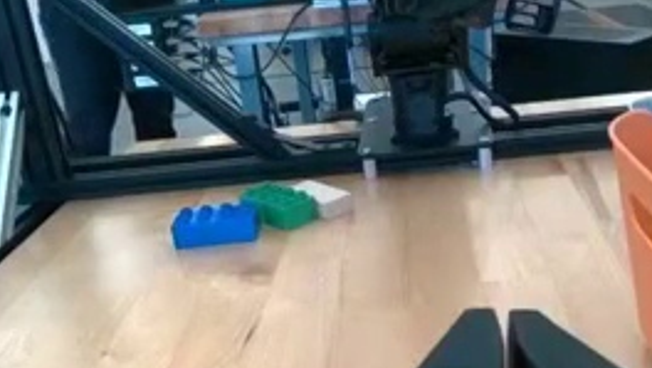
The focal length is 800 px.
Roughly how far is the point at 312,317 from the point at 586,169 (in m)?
0.309

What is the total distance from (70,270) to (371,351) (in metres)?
0.283

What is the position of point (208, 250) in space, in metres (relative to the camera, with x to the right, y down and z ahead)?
(-0.087, 0.052, 0.627)

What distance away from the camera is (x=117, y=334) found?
51.8 centimetres

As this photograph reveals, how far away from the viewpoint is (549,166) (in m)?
0.694

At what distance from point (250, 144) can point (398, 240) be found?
0.728 ft

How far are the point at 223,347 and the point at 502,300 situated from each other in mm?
170

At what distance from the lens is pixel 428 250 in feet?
1.865

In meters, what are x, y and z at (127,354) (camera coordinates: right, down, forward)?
(-0.116, 0.102, 0.492)

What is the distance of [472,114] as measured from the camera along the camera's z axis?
0.772 metres

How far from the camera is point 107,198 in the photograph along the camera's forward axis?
77.9cm

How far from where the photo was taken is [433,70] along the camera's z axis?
0.731m

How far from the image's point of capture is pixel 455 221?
2.001 feet

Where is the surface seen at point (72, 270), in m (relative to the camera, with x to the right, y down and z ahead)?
(-0.188, 0.066, 0.629)

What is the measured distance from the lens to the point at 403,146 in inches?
28.93

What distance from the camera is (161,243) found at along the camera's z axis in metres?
0.652

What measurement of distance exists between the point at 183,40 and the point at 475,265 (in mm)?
1648
